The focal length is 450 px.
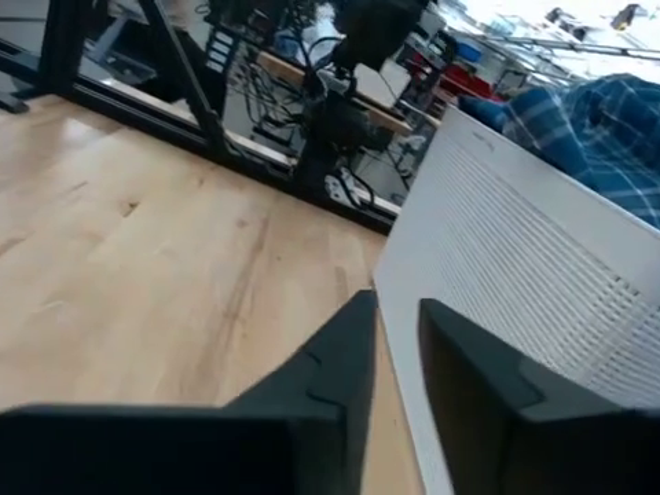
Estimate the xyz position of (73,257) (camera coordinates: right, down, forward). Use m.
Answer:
(-0.204, 0.008, 0.360)

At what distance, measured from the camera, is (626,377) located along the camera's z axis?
0.199 m

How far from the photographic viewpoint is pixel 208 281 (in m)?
0.413

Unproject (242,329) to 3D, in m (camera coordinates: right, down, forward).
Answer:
(-0.072, 0.068, 0.373)

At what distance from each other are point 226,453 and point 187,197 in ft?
1.765

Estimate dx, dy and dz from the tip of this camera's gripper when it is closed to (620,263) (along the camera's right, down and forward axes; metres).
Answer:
(0.124, -0.011, 0.097)

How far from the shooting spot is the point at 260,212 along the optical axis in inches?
23.38

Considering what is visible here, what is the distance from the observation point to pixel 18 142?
475 mm

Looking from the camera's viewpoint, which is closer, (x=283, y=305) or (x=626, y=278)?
(x=626, y=278)

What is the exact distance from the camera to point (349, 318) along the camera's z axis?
9.0 cm

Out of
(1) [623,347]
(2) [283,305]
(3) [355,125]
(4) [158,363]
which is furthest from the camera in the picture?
(3) [355,125]

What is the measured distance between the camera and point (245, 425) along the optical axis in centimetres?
3.4

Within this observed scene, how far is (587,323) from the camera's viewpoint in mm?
211

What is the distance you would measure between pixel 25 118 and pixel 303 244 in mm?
356

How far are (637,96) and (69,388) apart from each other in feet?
1.481

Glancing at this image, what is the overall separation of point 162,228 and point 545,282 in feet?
1.182

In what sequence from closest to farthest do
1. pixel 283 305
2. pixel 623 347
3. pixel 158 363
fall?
pixel 623 347
pixel 158 363
pixel 283 305

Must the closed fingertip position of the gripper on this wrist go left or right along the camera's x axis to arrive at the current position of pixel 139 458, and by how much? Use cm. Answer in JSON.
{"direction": "left", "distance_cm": 3.0}

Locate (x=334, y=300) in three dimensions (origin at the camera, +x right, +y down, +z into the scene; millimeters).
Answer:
(6, 57, 481)

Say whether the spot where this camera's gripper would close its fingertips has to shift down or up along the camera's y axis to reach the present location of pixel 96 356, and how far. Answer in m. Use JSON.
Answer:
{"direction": "down", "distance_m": 0.051}

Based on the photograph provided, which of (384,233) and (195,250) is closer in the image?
(195,250)

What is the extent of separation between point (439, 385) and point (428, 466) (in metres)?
0.274

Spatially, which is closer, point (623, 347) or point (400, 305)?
point (623, 347)

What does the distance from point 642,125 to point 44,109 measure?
65.5cm

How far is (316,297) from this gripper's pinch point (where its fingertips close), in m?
0.362

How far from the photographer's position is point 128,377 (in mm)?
285

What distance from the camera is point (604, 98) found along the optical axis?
1.213ft
